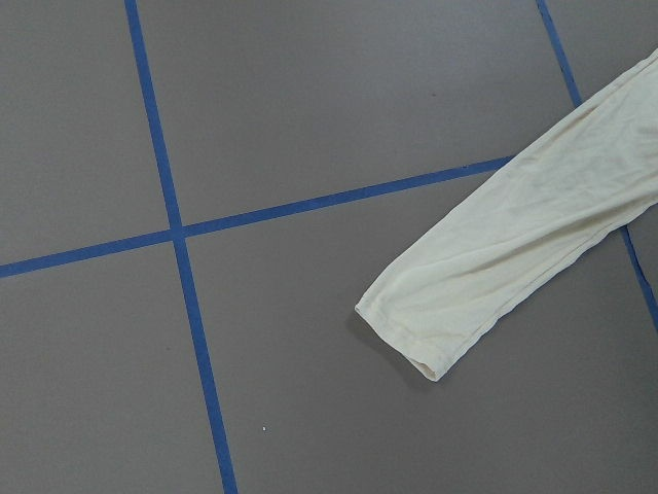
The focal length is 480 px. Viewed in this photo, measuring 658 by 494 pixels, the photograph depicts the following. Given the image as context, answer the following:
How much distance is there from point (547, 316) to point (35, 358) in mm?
428

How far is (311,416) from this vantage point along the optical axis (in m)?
0.387

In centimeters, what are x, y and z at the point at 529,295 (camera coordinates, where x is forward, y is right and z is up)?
(42.7, 17.9, -4.1)

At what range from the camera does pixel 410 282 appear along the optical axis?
0.413 m

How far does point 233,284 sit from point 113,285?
3.79 inches

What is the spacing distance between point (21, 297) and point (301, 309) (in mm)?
224

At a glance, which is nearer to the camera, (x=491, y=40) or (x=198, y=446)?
(x=198, y=446)

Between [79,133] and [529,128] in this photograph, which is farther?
[529,128]

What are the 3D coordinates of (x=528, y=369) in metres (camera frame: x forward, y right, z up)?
(0.415, 0.173, -0.104)

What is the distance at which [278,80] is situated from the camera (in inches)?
17.34

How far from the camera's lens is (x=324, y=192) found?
42.5 cm

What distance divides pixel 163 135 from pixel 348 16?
0.209m

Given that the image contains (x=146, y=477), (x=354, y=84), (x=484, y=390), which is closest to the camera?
(x=146, y=477)

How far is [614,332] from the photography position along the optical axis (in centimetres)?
43.0

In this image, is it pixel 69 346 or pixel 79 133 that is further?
pixel 79 133

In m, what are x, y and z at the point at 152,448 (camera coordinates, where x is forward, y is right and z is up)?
(0.369, -0.137, -0.153)

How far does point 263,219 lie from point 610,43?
15.77 inches

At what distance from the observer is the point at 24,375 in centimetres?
36.9

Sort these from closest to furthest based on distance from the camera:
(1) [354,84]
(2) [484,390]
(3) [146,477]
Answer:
(3) [146,477] < (2) [484,390] < (1) [354,84]

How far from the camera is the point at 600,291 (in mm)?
436

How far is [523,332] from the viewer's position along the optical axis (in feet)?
1.379

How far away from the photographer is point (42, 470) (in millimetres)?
358

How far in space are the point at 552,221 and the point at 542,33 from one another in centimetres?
20.0
